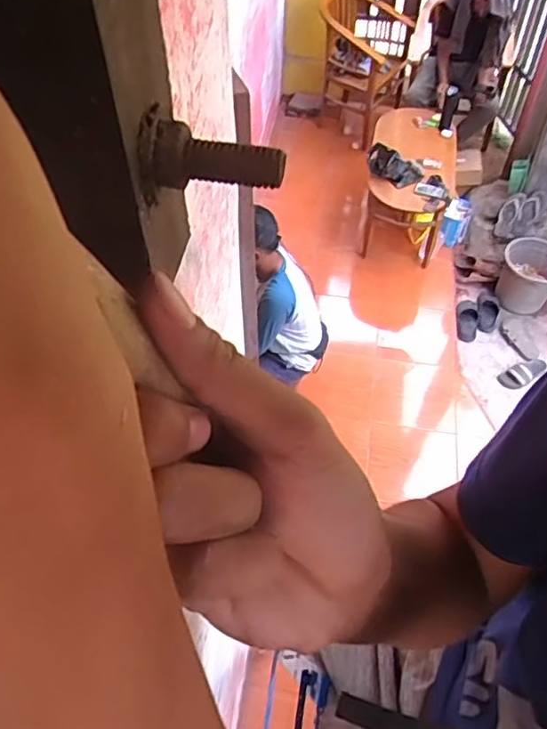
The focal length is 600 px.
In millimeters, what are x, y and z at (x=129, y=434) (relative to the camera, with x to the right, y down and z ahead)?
(-27, 13, 111)

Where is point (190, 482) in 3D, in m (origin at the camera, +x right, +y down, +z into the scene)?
(-0.021, 0.031, 0.155)

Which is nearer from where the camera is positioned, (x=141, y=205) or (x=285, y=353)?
(x=141, y=205)

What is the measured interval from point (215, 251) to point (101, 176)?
617mm

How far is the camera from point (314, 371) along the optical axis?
2.98 metres

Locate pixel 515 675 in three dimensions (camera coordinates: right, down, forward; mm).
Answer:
(168, 216, 421)

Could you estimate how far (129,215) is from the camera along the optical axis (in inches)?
6.99

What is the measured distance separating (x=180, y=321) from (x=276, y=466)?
51 millimetres

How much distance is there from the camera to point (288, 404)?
175 mm

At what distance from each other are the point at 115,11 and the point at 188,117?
448 millimetres

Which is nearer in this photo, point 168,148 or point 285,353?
point 168,148

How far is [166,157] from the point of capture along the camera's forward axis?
17.7 cm

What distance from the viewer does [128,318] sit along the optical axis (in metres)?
0.16

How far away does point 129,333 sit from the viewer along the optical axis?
0.15 meters

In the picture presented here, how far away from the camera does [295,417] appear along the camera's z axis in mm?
174

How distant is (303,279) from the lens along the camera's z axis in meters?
2.71

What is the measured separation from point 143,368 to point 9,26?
87mm

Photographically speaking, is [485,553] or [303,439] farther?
[485,553]

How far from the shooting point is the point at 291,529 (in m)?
0.18

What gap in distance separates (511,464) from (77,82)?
320mm

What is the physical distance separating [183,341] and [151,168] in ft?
0.18

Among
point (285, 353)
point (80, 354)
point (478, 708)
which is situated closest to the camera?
point (80, 354)

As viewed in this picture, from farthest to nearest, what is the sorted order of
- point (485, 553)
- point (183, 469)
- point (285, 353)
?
point (285, 353)
point (485, 553)
point (183, 469)
